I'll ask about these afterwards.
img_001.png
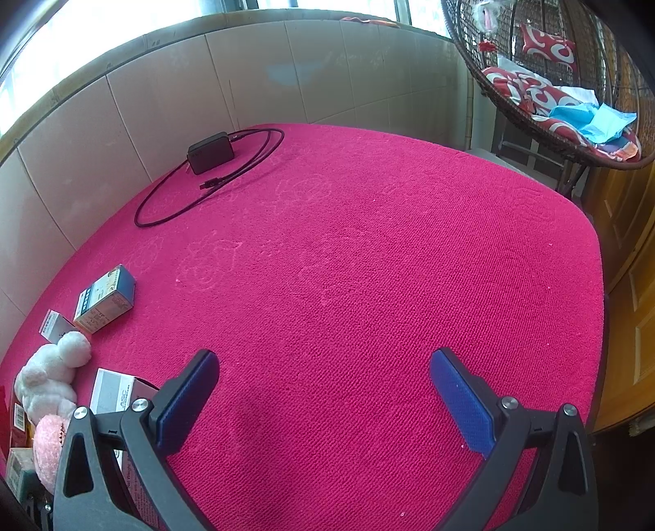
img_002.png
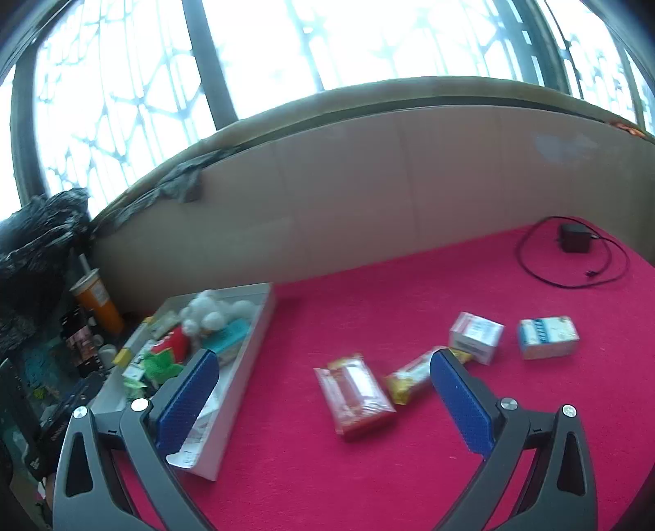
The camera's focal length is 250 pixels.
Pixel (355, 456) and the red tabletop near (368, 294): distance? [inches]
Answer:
9.4in
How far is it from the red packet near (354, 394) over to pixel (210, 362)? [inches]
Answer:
6.0in
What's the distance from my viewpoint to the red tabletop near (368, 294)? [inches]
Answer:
14.7in
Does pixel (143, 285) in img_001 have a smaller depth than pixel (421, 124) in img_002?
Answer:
Yes
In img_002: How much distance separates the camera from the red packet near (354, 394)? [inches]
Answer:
8.3in
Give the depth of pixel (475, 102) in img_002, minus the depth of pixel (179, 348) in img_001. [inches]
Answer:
7.1in
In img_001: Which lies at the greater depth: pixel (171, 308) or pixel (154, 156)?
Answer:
Pixel (154, 156)
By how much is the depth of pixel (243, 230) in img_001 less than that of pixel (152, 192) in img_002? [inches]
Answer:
6.8in
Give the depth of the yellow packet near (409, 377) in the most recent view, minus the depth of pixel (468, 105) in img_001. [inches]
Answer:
-40.1in
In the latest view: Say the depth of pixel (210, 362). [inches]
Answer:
3.9in
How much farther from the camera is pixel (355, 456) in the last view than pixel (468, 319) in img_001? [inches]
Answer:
2.2in
